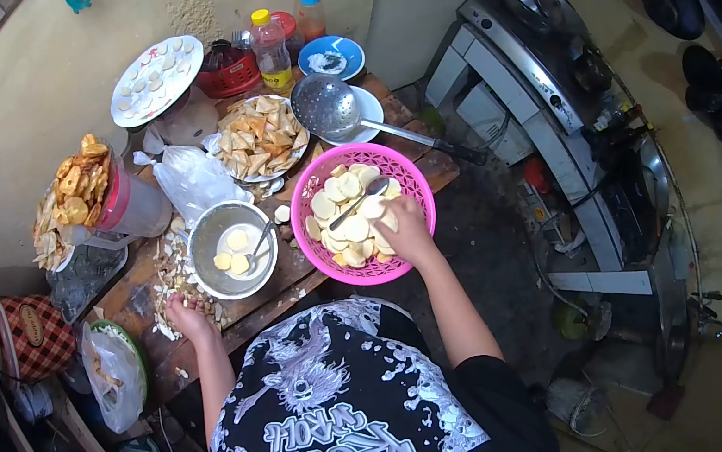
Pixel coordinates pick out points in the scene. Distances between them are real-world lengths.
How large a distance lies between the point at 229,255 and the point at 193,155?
0.752ft

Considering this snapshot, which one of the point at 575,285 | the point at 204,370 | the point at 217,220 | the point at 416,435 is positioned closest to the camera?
the point at 416,435

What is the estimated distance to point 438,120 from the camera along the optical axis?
1215mm

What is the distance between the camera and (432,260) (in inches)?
17.22

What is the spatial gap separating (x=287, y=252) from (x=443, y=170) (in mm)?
396

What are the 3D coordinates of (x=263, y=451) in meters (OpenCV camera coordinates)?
(-0.084, 0.193, 0.179)

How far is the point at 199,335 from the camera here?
1.242ft

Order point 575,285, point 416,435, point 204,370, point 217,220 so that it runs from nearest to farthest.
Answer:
point 416,435 < point 204,370 < point 217,220 < point 575,285

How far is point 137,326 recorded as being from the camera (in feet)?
1.67

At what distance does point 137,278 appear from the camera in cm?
53.5

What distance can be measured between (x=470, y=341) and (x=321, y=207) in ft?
1.22

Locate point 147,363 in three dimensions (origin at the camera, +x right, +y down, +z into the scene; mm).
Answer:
(-524, 325, 490)

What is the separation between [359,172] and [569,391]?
194.5 cm

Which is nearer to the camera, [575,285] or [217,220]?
[217,220]

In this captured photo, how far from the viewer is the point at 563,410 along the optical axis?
44.83 inches

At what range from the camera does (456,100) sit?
157.7 centimetres

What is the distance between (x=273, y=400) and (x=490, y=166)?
5.382ft

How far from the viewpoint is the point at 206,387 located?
0.35 meters

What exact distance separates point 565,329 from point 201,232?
1.91 meters

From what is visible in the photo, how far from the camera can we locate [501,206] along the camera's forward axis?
4.894ft

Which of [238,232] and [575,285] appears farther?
[575,285]

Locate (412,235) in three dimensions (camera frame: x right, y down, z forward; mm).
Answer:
(84, 14, 465)

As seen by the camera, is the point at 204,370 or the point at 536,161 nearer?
the point at 204,370
